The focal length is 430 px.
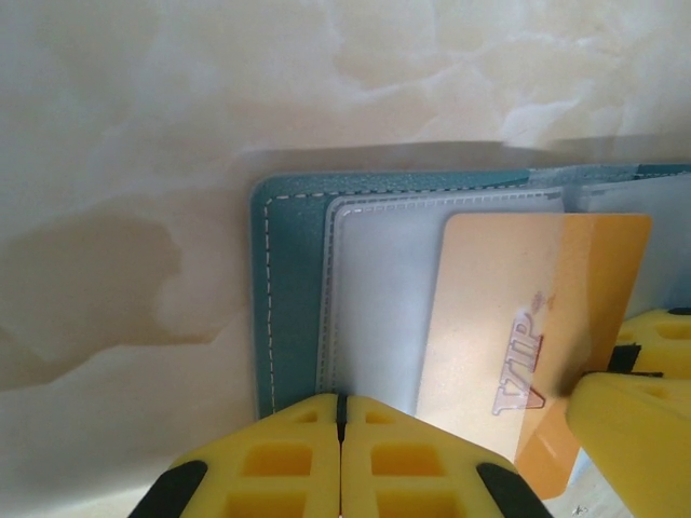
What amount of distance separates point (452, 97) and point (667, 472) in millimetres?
85

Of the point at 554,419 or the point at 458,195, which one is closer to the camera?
the point at 458,195

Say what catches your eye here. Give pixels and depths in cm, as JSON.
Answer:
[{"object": "orange-gold credit card", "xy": [605, 281], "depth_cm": 10.4}, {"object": "marbled table", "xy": [162, 108], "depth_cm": 6.3}, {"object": "blue-grey card holder", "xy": [289, 291], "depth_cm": 8.1}]

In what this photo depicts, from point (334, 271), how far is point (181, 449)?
0.048 m

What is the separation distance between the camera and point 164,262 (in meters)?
0.071

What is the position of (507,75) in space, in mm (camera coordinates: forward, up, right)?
(86, 38, 34)

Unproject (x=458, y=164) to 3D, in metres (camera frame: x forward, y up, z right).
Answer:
(0.088, 0.020, 0.025)

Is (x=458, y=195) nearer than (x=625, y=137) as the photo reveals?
Yes

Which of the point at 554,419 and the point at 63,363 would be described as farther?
the point at 554,419

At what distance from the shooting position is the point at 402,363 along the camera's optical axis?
9.7 centimetres

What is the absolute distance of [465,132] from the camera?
0.283 feet

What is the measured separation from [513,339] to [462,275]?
25 mm

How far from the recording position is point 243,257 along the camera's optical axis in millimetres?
76

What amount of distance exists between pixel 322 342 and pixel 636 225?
0.080m

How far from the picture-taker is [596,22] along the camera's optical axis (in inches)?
3.55

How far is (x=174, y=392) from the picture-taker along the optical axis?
0.264 ft

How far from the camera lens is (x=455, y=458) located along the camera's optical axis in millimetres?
65

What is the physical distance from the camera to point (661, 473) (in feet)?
0.276
